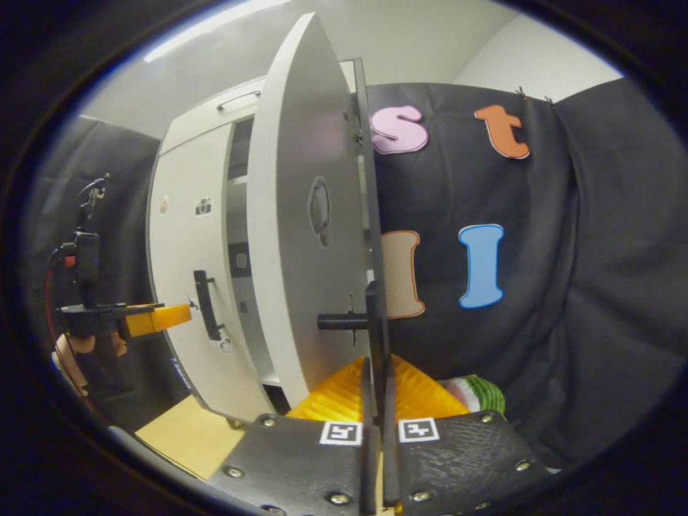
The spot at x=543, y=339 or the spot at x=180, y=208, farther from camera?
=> spot at x=543, y=339
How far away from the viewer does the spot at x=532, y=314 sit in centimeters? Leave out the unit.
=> 58.0
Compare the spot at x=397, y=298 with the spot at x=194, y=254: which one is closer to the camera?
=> spot at x=194, y=254
